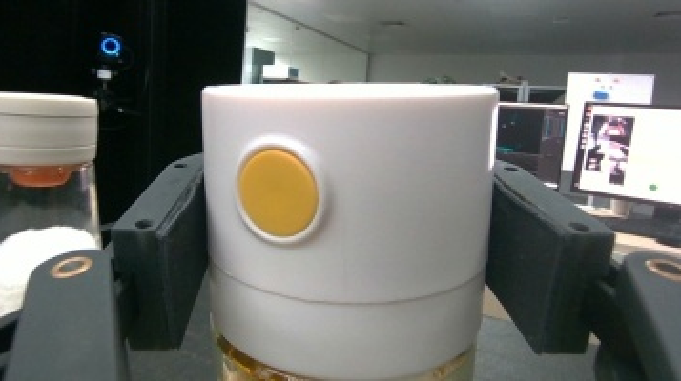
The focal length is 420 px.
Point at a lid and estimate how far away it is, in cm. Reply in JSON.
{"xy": [346, 210], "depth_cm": 6.5}
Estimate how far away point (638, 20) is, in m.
3.928
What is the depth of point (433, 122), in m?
0.065
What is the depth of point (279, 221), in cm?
6.7
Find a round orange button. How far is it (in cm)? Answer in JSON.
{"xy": [277, 191], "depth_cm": 6.6}
